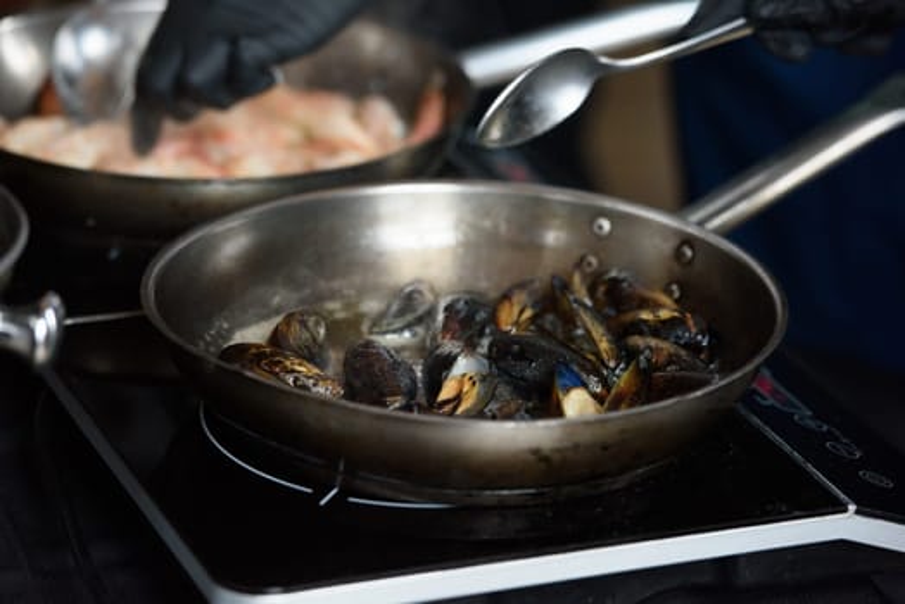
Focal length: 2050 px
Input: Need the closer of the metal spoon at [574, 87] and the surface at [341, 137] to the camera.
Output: metal spoon at [574, 87]
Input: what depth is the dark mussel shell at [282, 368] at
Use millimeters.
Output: 867
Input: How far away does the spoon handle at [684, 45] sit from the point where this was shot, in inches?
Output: 37
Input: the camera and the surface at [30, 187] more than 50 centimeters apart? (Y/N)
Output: Y
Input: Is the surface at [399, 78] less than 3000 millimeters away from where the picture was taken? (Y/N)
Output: Y
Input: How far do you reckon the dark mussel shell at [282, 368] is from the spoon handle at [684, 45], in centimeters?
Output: 24
